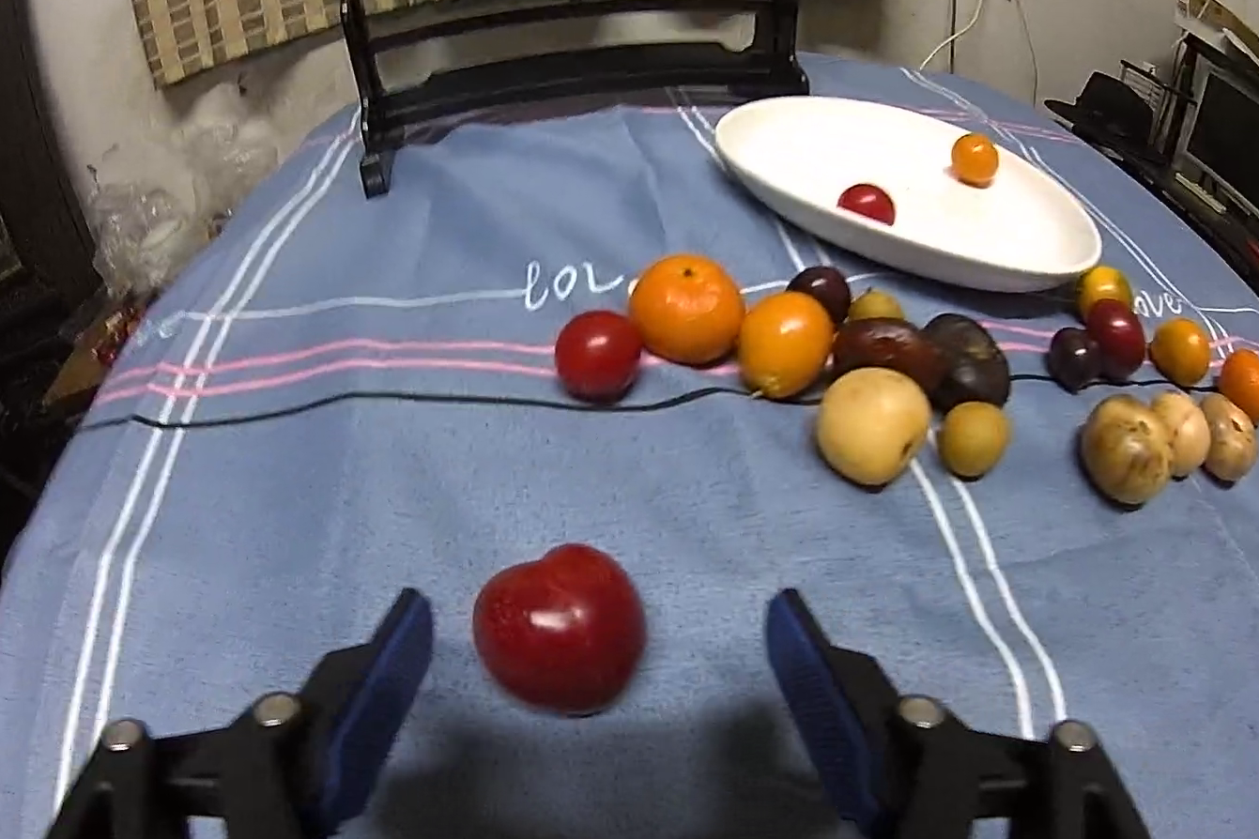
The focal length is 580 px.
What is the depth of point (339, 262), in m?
0.288
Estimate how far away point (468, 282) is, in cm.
26.5
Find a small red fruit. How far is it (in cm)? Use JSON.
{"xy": [860, 198], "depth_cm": 25.2}
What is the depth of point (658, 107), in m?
0.434
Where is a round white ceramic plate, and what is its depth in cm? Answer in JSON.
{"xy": [1017, 236], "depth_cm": 27.7}
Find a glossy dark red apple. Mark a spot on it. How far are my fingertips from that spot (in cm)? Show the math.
Where the fingertips would meet: at (595, 595), depth ≈ 13.1 cm
Glossy dark red apple: at (558, 626), depth ≈ 12.0 cm
Ahead = object depth - fingertip depth = 12.0 - 13.1 = -1.1 cm
Right of the fingertips ≈ -0.8 cm
Down from the fingertips ≈ 0.4 cm
Distance = √(ahead² + right² + down²) = √((-1.1)² + (-0.8)² + 0.4²) = 1.4 cm
